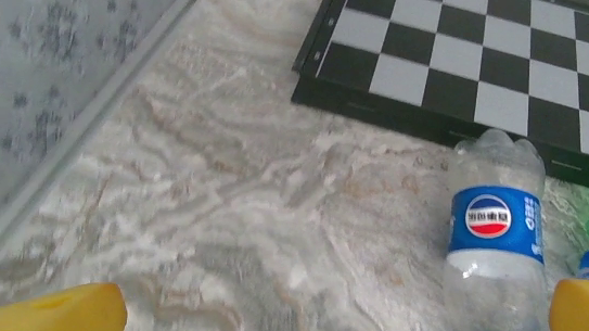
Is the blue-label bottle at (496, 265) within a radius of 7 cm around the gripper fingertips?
no
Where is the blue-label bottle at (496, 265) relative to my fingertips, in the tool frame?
right by 9.3 cm; down by 9.4 cm; forward by 12.2 cm
